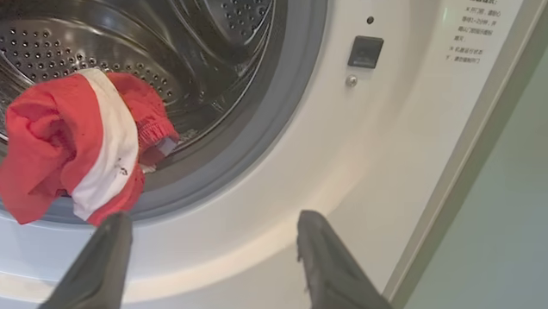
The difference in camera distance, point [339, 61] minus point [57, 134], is 0.05 meters.
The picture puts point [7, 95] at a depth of 0.30 meters.
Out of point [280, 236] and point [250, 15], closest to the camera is point [250, 15].
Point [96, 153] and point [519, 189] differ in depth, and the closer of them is point [96, 153].
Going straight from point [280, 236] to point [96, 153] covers 0.19 meters.
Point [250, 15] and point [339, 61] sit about 0.07 meters from each other.
